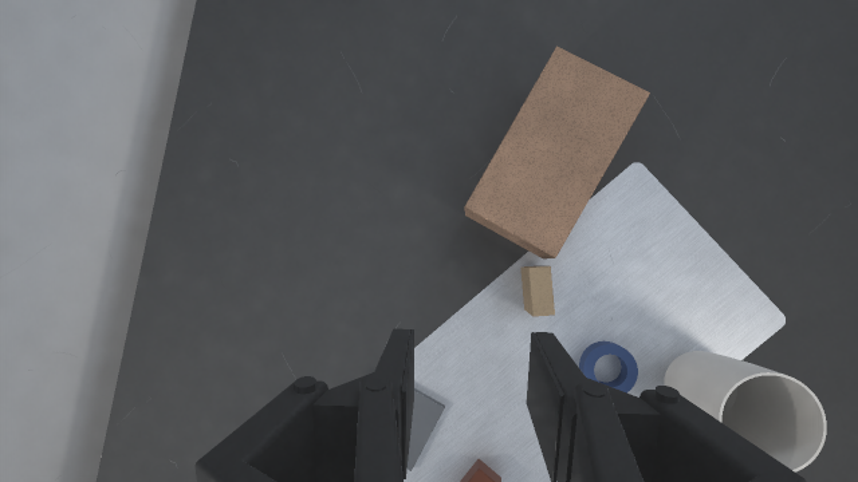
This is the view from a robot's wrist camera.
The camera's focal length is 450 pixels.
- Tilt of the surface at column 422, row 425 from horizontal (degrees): 0
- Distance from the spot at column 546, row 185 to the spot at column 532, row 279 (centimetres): 8.6
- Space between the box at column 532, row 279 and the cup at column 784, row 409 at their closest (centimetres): 13.3
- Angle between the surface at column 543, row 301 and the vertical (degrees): 90
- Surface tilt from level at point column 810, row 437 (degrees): 90
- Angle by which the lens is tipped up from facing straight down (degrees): 6
